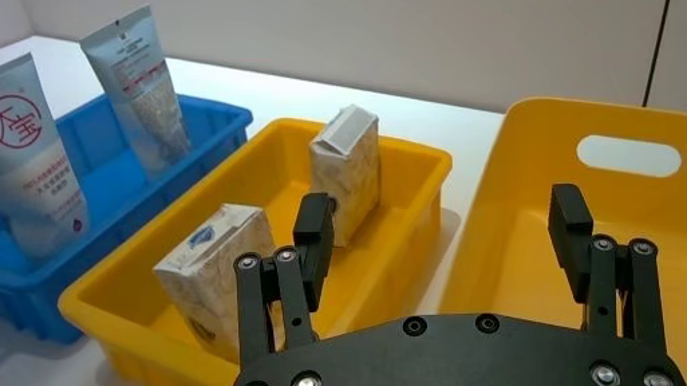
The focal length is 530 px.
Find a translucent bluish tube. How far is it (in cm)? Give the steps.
Pixel: (141, 86)
Edge pixels: (115, 109), (172, 80)
Apparent span = √((172 - 115)² + (109 - 80)²) = 64 px
True span ≈ 5.4 cm
Distance = focal length × true span / apparent span = 530 × 5.4 / 64 = 44.7 cm
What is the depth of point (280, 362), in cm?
11.2
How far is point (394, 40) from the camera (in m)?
0.653
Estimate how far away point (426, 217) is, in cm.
41.7
